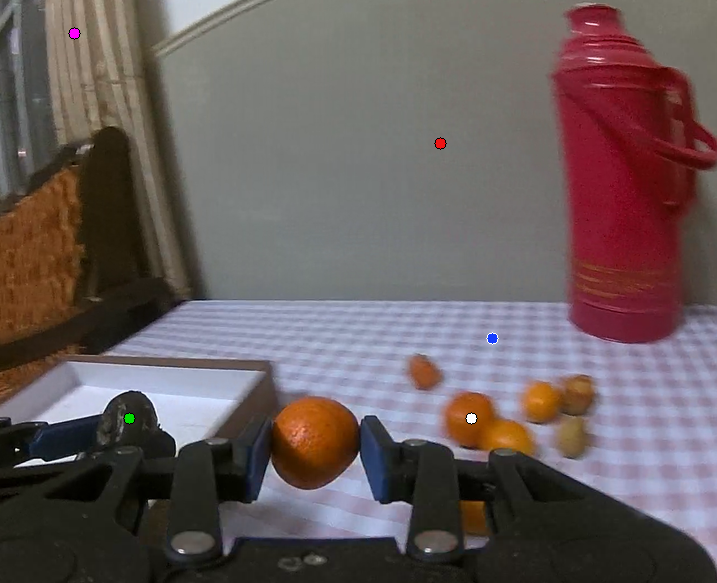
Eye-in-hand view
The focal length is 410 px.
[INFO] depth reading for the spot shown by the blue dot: 443 millimetres
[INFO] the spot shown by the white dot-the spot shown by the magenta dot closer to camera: the spot shown by the white dot
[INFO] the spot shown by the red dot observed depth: 546 millimetres
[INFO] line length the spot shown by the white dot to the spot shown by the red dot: 405 millimetres
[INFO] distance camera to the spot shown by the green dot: 177 millimetres
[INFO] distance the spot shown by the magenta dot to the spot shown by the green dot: 989 millimetres
